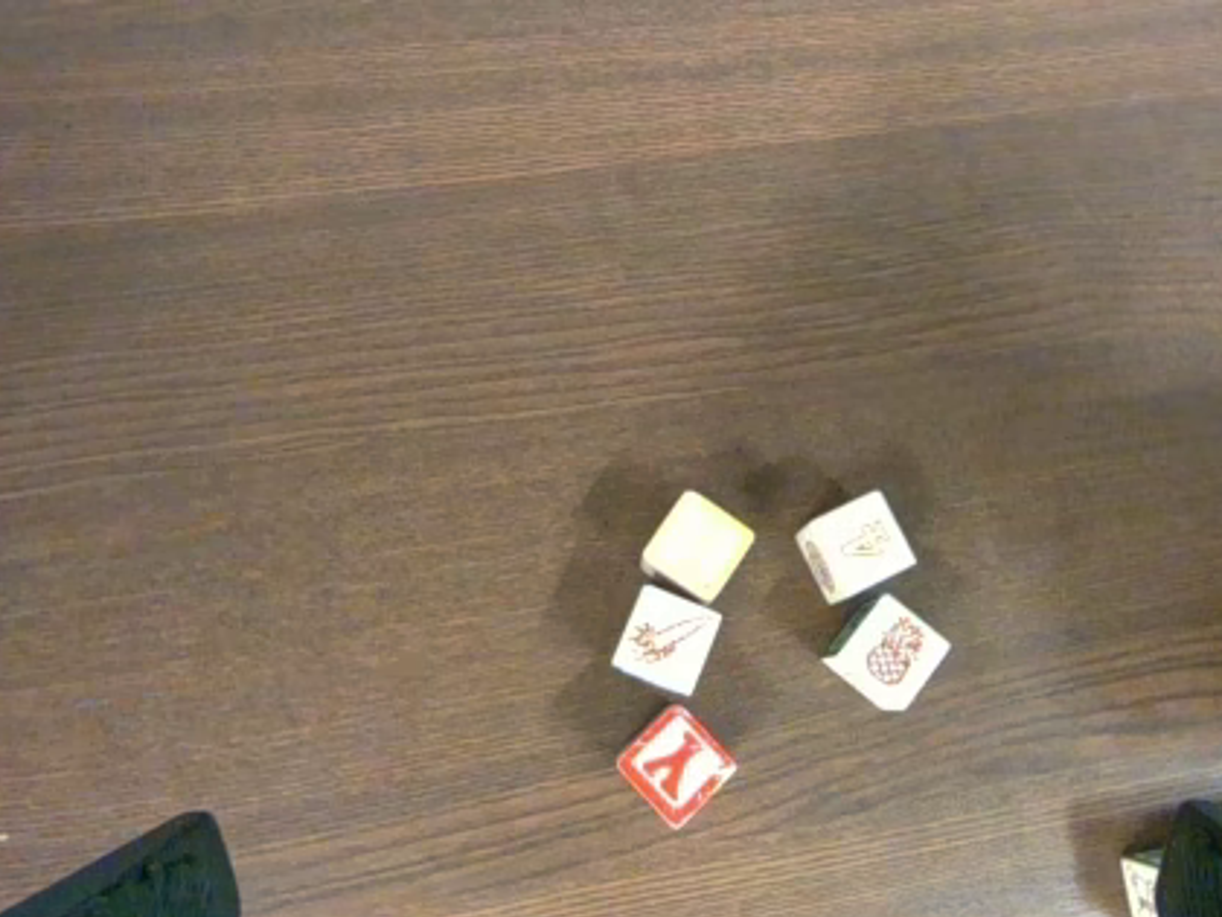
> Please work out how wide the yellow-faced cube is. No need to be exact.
~30 millimeters
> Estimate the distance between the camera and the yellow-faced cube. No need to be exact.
~337 millimeters
